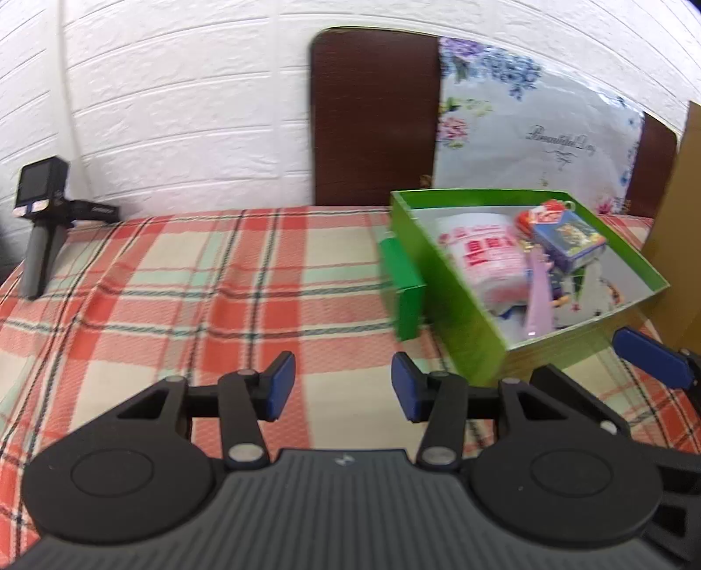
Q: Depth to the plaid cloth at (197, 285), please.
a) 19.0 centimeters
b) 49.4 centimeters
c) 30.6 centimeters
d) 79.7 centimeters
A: c)
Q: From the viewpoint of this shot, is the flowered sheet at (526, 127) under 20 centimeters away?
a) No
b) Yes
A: a)
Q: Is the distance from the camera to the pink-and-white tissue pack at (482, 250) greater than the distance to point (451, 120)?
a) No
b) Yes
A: a)
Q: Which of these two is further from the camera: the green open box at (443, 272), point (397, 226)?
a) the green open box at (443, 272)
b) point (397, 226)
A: b)
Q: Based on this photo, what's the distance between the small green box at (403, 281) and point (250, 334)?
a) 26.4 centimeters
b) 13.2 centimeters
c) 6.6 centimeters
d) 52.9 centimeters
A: b)
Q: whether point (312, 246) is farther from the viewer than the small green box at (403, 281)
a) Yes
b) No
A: a)
